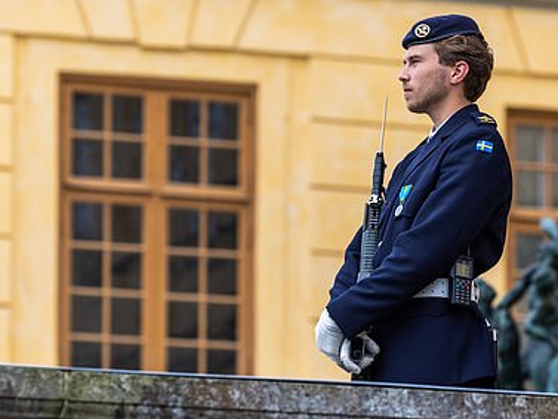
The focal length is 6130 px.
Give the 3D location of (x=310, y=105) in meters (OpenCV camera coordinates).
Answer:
(0.19, -0.62, 36.63)

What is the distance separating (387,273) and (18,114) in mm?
20285

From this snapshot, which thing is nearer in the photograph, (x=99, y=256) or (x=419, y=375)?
(x=419, y=375)

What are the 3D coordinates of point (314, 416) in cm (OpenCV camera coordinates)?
(8, 46, 1356)

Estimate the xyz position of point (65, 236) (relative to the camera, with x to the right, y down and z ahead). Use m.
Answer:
(-1.24, 0.16, 35.84)

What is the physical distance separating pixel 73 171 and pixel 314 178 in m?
1.47

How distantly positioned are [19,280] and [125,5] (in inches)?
71.9

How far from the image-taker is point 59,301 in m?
35.7

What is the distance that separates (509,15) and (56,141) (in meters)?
3.17

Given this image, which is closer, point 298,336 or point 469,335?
point 469,335

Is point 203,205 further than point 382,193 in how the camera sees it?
Yes

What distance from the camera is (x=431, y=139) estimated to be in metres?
16.0

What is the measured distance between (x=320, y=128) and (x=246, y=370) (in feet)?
5.22

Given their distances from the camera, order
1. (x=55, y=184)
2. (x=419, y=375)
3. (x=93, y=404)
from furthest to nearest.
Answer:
(x=55, y=184) → (x=419, y=375) → (x=93, y=404)

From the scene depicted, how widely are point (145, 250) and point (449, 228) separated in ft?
67.8

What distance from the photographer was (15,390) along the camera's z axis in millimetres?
13160

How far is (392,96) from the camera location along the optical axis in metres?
36.5

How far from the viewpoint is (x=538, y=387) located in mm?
33061

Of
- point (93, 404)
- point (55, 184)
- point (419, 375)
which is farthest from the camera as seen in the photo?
point (55, 184)

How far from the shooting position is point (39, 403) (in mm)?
13189

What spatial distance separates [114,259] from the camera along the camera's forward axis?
36.1 metres

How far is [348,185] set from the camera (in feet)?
120

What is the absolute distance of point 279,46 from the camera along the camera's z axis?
120ft
